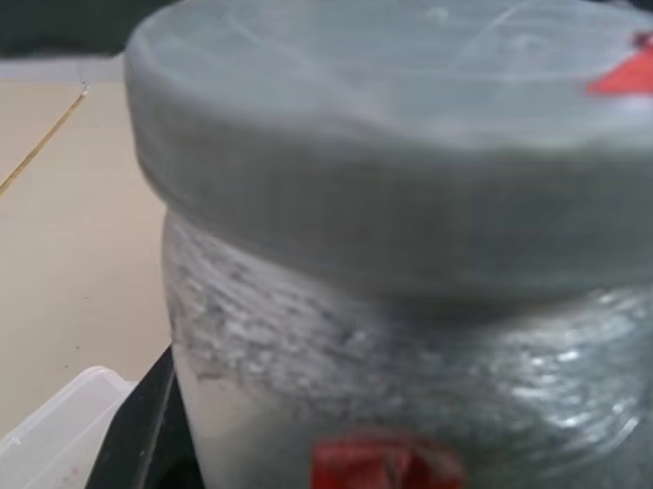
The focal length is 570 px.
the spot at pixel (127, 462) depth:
0.061 m
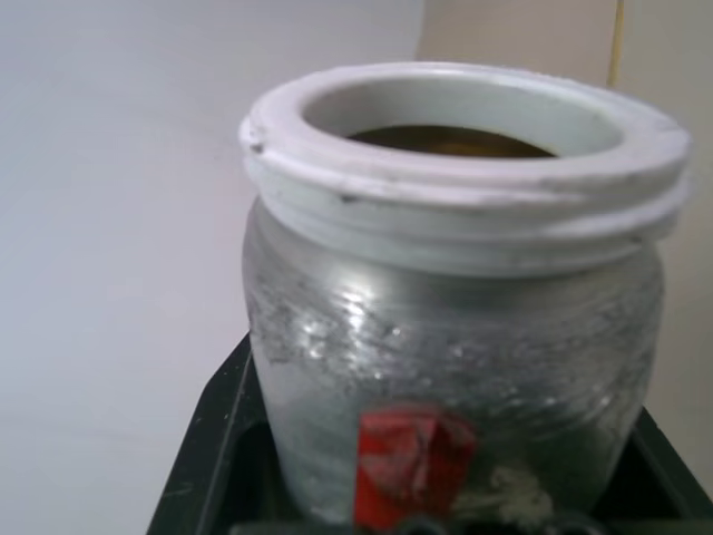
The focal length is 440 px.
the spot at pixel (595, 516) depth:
0.062 m
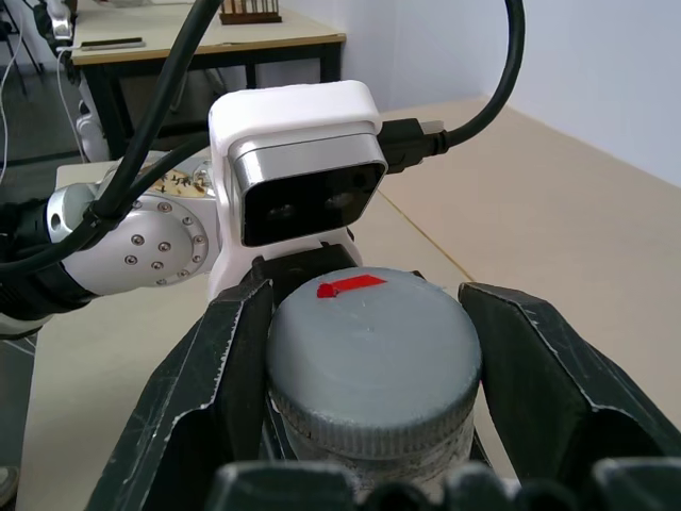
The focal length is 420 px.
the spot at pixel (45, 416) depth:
0.295 m
